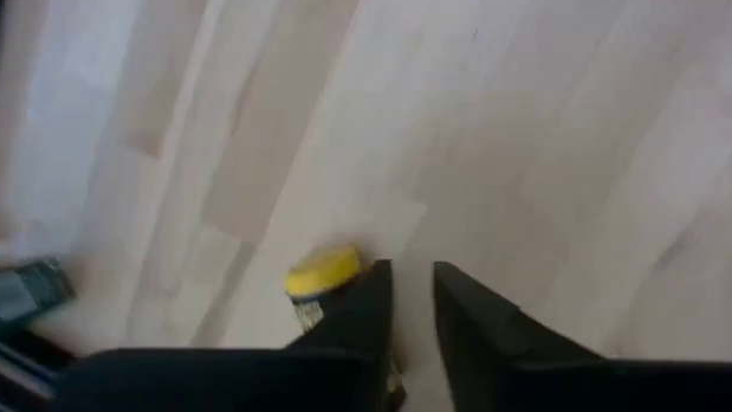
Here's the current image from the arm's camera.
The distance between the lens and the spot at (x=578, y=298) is 24.5 cm.
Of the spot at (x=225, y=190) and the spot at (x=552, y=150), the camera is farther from the spot at (x=225, y=190).
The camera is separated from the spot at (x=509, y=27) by 22.7 cm.
